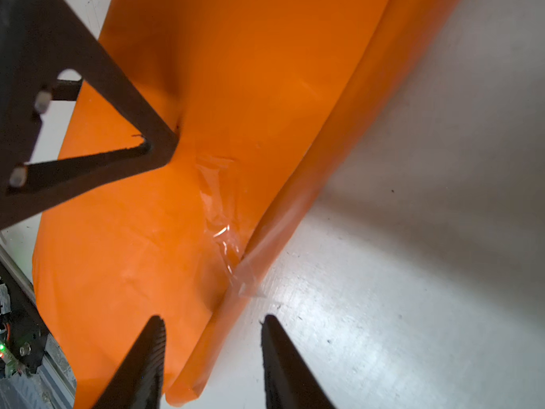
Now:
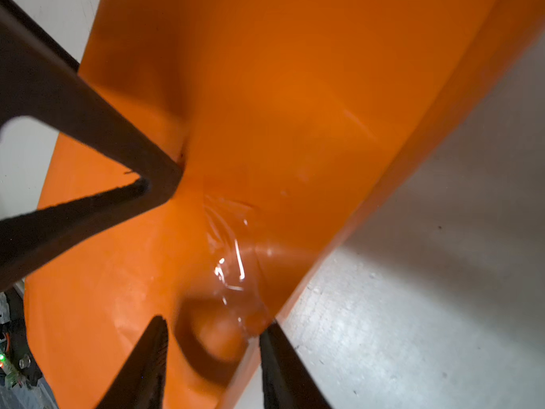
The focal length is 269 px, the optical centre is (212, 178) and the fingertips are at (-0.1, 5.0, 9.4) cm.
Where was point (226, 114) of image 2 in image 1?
[211, 90]
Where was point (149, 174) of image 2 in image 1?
[151, 136]
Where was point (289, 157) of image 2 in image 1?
[258, 119]
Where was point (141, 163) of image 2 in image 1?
[146, 122]
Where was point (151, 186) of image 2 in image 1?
[153, 148]
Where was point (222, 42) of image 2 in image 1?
[207, 35]
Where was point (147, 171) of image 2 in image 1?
[150, 133]
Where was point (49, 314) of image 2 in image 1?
[58, 278]
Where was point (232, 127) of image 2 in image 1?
[216, 100]
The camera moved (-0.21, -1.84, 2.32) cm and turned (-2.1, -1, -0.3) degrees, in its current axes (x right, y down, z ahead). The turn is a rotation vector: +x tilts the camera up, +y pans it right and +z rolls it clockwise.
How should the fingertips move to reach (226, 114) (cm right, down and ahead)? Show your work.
Match in image 1: (211, 90)
Lens distortion: small, but non-square pixels can throw off triangulation
Estimated depth ~ 8.4 cm
Right of the camera = (x - centre x) * depth / focal length = (226 - 212) * 8.4 / 269 = 0.4 cm
Down from the camera = (y - centre y) * depth / focal length = (114 - 178) * 8.4 / 269 = -2.0 cm
Offset = (right, down, depth) - fingertips = (0.4, -2.0, 8.4) - (-0.1, 5.0, 9.4) = (0.5, -7.0, -1.0) cm
Between the fingers? no
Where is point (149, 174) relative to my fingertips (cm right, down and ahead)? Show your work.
Match in image 1: (151, 136)
Lens distortion: small
With the camera's turn undone = (151, 136) rotated by (2.1, 1, 0.3) degrees = (156, 126)
Parallax in y = 126 - 174 = -48 px
Pixels from centre = 126 - 178 = -52 px
Depth = (focal length * move down - pixels from centre * move ahead) / parallax = (269 * (-1.84) - (-52) * 2.32) / (-48) = (-494.96 - (-120.64)) / (-48) = -374.32 / (-48) = 7.8 cm
Right of the camera = (x - centre x) * depth / focal length = (149 - 212) * 7.8 / 269 = -1.8 cm
Down from the camera = (y - centre y) * depth / focal length = (174 - 178) * 7.8 / 269 = -0.1 cm
Offset = (right, down, depth) - fingertips = (-1.8, -0.1, 7.8) - (-0.1, 5.0, 9.4) = (-1.7, -5.1, -1.6) cm
Between the fingers? no
